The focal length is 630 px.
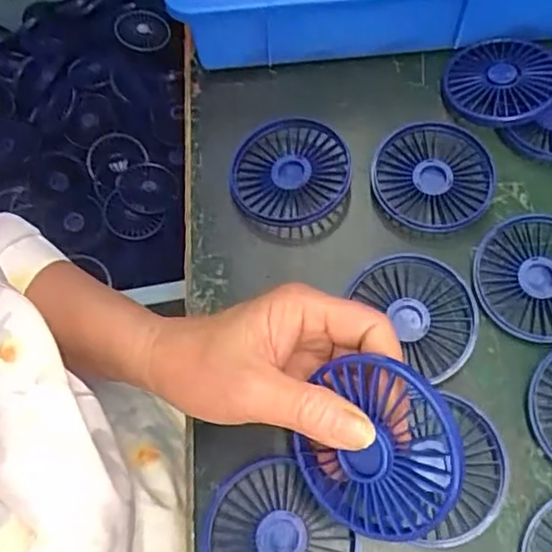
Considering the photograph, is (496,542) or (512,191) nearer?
(496,542)

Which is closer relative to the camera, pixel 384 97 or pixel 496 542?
pixel 496 542

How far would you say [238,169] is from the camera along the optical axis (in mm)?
466

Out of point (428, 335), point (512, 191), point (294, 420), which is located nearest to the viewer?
point (294, 420)

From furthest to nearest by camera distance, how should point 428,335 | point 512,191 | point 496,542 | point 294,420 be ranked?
point 512,191 > point 428,335 > point 496,542 > point 294,420

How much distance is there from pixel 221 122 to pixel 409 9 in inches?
6.46

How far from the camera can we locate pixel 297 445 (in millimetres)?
326

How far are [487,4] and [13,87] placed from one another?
0.802 metres

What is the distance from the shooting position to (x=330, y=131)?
0.456 metres

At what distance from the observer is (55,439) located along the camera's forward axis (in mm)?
271

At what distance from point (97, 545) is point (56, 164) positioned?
780mm

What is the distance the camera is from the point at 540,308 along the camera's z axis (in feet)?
1.359

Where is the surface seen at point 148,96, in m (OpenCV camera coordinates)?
(-0.199, -0.283, 0.987)

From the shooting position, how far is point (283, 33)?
1.532 ft

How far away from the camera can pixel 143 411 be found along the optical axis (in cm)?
43.6

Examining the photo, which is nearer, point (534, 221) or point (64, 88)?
point (534, 221)

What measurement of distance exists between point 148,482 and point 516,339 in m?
0.254

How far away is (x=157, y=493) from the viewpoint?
0.401 meters

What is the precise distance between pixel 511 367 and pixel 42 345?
0.932 ft

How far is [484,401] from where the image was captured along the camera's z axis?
40.0 cm

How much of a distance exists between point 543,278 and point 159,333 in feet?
0.856

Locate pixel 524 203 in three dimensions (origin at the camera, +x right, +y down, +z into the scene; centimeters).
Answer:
(18.5, -5.4, 45.5)

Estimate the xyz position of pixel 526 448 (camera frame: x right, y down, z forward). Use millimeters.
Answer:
(157, 108, 388)
